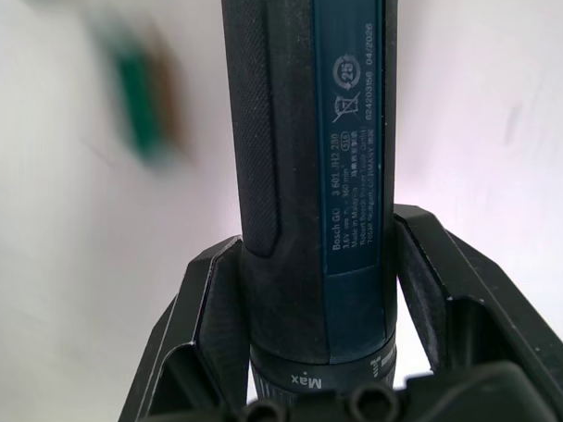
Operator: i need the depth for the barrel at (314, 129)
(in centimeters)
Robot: 6.6 cm
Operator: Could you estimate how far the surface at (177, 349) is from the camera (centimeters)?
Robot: 6.2 cm
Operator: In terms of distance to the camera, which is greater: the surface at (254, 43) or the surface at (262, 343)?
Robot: the surface at (262, 343)
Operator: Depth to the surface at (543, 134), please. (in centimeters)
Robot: 12.3 cm
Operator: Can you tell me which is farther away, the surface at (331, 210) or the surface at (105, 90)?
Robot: the surface at (105, 90)
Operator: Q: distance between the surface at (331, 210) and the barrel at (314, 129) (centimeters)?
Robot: 1.6 cm
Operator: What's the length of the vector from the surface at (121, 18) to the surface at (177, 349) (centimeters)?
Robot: 13.8 cm
